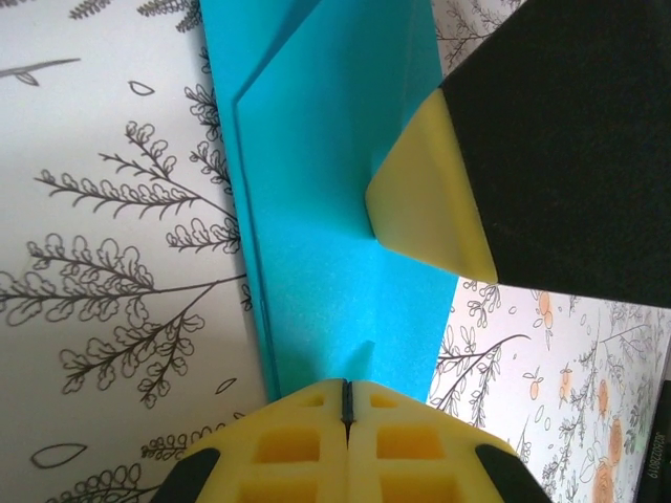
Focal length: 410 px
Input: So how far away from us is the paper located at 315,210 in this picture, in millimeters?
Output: Its depth is about 101 mm.
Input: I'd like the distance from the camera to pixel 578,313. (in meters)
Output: Estimated at 0.233 m.
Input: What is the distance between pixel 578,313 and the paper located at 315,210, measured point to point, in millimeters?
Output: The distance is about 201 mm.
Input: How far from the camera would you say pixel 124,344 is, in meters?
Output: About 0.072 m from the camera.
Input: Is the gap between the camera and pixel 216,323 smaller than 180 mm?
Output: Yes
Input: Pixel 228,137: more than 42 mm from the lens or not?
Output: Yes
